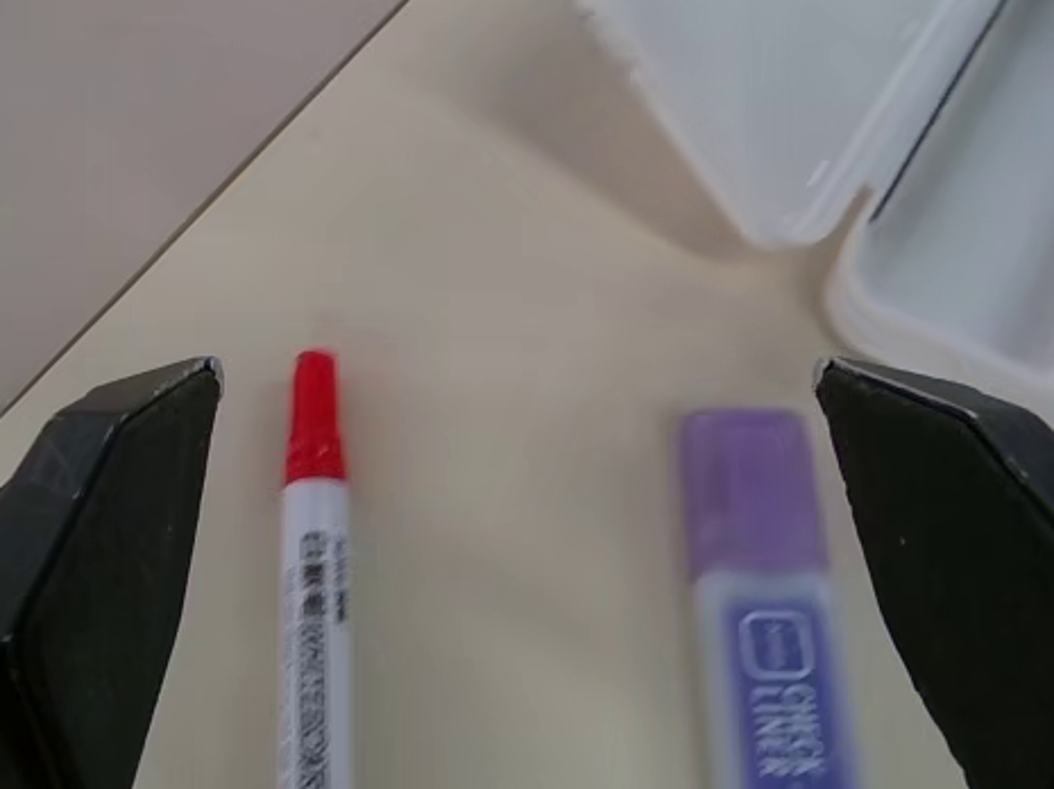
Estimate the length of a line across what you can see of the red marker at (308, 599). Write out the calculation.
True size ≈ 1.2 cm
Opposite edges: (284, 599), (347, 599)
Size in the image = 347 - 284 = 63 px
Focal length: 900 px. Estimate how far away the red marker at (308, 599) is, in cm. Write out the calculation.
Depth = focal length * true size / size in the image = 900 * 1.2 / 63 = 17.1 cm
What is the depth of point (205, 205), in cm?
23.7
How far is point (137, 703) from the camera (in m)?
0.077
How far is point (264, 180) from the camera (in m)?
0.240
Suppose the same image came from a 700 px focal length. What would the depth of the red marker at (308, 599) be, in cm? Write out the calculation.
Depth = focal length * true size / size in the image = 700 * 1.2 / 63 = 13.3 cm
